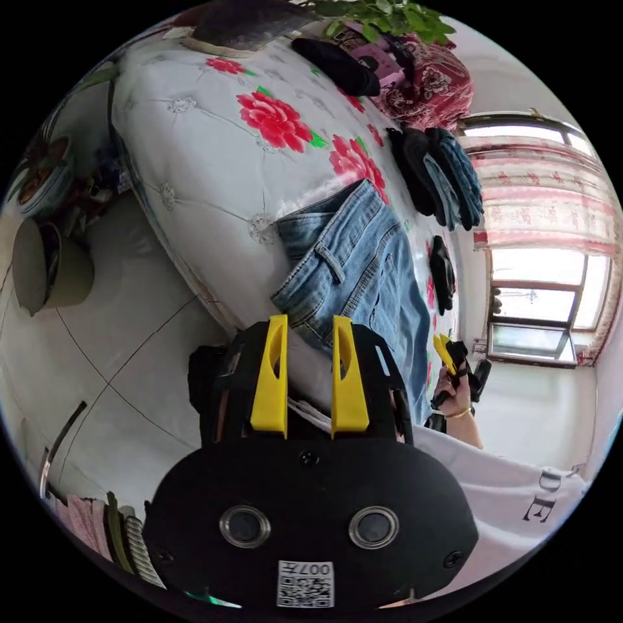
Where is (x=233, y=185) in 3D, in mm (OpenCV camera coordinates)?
(-82, -135, 150)

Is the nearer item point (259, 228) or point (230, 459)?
point (230, 459)

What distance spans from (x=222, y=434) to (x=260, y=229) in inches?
7.22

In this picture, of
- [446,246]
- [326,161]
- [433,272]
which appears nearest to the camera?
[326,161]

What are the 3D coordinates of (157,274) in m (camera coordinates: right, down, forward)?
(-0.782, -0.210, 0.702)

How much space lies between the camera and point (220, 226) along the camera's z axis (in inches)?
6.12

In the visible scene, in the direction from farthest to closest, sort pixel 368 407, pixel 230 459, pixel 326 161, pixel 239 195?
1. pixel 326 161
2. pixel 239 195
3. pixel 368 407
4. pixel 230 459

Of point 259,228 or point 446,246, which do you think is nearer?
point 259,228

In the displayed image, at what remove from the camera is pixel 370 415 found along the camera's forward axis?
2.51 inches

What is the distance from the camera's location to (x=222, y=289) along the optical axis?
205 mm

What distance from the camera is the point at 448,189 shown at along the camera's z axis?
1.399 ft

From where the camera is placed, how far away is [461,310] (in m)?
2.02

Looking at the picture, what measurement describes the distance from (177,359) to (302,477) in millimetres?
1030

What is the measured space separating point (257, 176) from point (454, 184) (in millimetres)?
644

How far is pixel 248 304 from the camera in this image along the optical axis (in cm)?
19.6

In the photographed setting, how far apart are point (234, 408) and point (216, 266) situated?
16.7 cm

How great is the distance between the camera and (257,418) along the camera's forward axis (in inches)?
2.43

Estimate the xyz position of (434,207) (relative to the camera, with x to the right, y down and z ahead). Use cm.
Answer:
(45.8, -40.9, 52.4)

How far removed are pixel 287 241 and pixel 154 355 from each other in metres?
0.96

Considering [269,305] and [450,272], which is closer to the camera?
[269,305]

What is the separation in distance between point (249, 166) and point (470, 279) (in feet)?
8.30

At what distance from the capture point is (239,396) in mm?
69

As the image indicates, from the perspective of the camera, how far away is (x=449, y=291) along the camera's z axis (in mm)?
733
